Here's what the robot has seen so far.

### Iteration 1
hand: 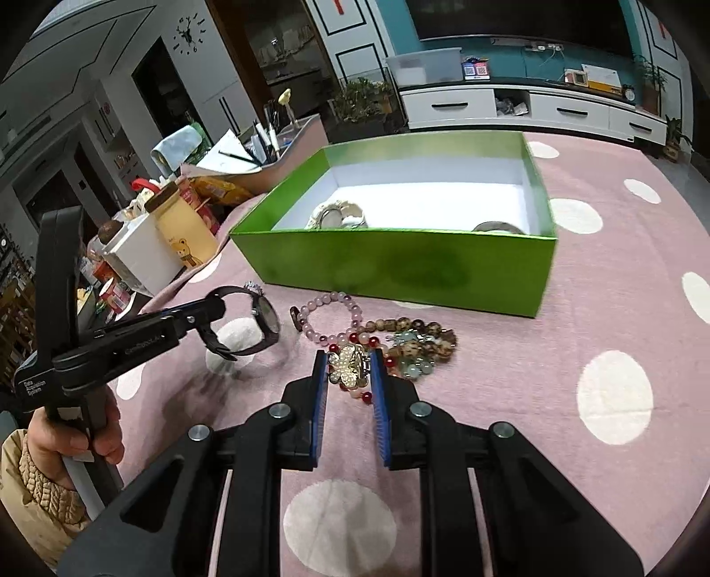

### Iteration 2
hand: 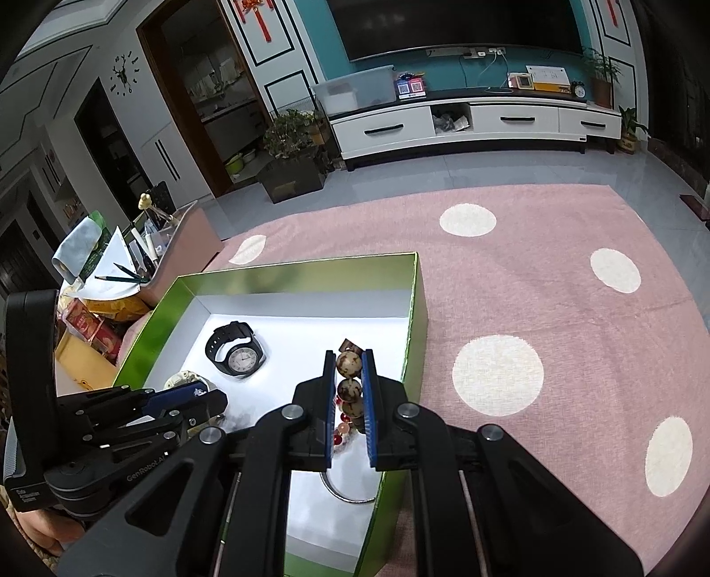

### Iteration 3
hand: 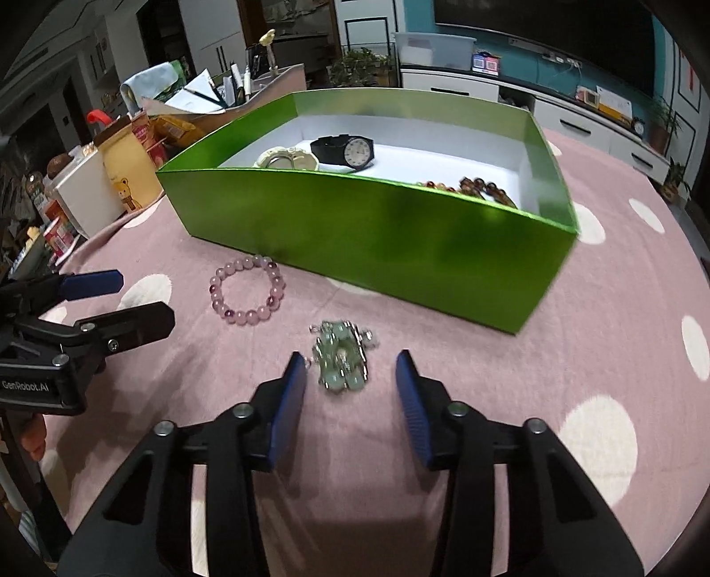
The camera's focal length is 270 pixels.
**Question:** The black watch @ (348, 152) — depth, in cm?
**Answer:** 23.3

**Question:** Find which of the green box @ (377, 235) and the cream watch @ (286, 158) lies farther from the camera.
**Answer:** cream watch

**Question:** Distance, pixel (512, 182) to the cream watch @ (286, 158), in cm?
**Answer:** 21.7

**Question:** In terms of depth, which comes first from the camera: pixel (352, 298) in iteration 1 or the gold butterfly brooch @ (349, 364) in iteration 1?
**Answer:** gold butterfly brooch @ (349, 364) in iteration 1

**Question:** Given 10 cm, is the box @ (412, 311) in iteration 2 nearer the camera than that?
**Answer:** no

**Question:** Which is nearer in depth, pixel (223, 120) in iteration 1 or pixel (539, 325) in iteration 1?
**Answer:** pixel (539, 325) in iteration 1

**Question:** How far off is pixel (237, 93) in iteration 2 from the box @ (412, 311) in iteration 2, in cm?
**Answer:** 427.4

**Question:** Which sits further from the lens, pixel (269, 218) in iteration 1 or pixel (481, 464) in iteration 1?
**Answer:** pixel (269, 218) in iteration 1

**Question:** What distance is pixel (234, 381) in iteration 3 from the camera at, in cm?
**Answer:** 13.2

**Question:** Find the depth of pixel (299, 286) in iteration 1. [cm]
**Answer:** 26.8

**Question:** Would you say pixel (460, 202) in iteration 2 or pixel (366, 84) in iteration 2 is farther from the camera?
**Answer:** pixel (366, 84) in iteration 2

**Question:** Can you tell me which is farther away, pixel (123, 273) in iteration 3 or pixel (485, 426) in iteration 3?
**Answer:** pixel (123, 273) in iteration 3

